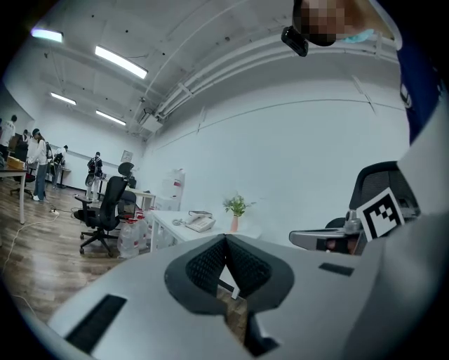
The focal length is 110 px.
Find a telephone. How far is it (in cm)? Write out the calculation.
Position in the image: (200, 223)
Edge pixels: (184, 223), (215, 223)
Size in pixels = 215 - 184 = 31 px
Actual size ~ 23.1 cm
Distance = focal length * actual size / size in pixels = 110 * 23.1 / 31 = 82.0 cm
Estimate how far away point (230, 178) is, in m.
1.179
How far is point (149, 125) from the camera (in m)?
2.932
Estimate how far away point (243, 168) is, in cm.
110.7
